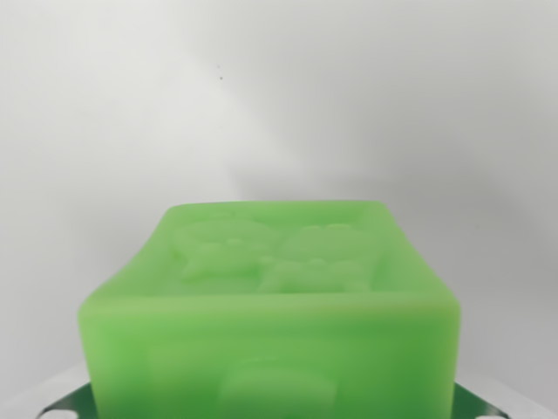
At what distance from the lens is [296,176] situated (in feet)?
0.51

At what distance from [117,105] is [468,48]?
117mm

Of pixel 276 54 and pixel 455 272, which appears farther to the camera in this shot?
pixel 455 272

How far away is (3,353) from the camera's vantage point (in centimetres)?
17.7

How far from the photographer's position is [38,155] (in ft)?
0.51

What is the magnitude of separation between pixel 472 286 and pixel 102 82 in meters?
0.15

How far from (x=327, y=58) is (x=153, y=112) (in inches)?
2.39

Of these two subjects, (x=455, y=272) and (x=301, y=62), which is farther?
(x=455, y=272)

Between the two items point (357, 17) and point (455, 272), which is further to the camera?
point (455, 272)

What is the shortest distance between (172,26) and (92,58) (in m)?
0.03

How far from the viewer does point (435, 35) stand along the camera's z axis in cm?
14.3

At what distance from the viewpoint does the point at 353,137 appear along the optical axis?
0.500ft

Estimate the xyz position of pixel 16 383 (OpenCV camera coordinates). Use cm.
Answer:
(-11.0, 7.1, 18.1)

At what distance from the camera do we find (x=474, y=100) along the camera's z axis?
0.15 m

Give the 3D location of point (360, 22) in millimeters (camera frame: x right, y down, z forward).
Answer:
(24, -60, 142)

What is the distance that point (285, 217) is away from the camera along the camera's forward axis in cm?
9.9

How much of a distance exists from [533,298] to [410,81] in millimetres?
95

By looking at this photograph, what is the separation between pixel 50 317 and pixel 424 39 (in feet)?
0.56

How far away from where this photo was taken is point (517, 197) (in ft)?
0.52

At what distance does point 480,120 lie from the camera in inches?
5.92

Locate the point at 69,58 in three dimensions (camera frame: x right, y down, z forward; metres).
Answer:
(-0.071, -0.050, 0.145)
